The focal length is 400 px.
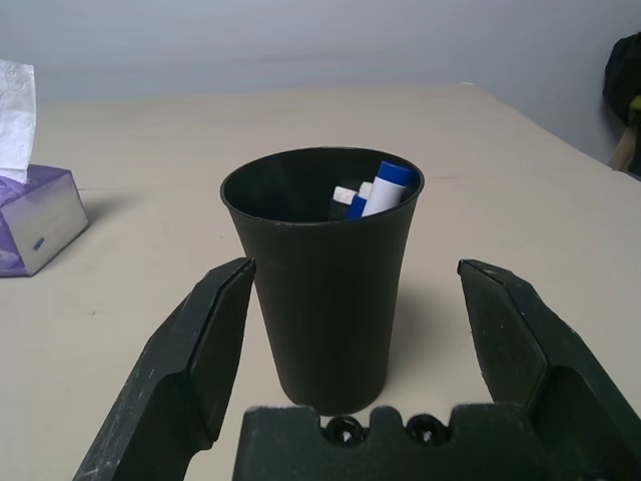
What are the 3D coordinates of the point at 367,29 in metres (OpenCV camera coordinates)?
(0.160, -0.660, 1.250)

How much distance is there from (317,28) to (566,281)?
47.43 inches

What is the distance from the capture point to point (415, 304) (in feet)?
0.894

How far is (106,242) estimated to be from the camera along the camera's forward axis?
37.2cm

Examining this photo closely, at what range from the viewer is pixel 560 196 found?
0.406 metres

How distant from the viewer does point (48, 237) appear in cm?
34.8

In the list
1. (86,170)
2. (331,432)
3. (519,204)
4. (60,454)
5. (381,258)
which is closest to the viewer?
(331,432)

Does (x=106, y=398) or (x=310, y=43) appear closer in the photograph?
(x=106, y=398)

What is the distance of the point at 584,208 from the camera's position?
1.243 ft

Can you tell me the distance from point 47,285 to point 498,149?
542 millimetres

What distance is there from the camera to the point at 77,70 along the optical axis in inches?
52.85

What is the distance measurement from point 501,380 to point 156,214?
1.278 feet

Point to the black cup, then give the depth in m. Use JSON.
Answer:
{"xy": [321, 291], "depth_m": 0.154}

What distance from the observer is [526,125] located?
638mm

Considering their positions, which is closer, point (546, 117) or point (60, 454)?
point (60, 454)

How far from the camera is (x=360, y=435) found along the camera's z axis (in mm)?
62

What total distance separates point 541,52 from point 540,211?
1.191 metres

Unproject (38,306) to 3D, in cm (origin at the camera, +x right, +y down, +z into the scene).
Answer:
(-20.7, 5.1, 29.2)
